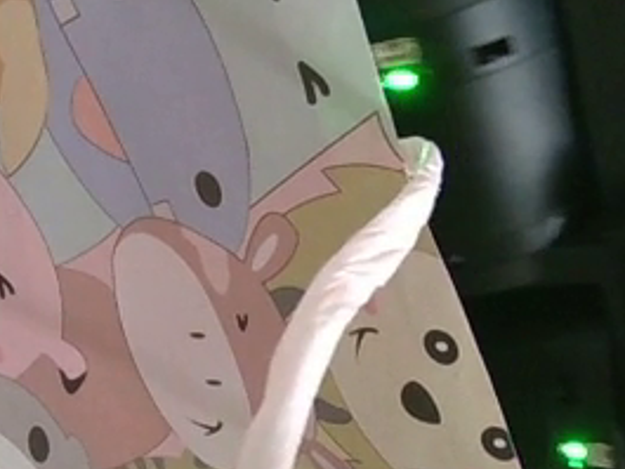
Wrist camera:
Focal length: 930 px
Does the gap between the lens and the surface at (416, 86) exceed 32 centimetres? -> no
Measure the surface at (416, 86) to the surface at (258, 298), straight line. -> That's roughly 4.5 centimetres.
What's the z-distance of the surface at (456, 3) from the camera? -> Maybe 14.3 centimetres.
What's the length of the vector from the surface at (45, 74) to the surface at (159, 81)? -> Just about 2.3 centimetres.
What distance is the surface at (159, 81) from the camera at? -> The camera is 15.2 centimetres from the surface at (159, 81).
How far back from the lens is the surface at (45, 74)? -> It's roughly 16.0 centimetres from the lens.
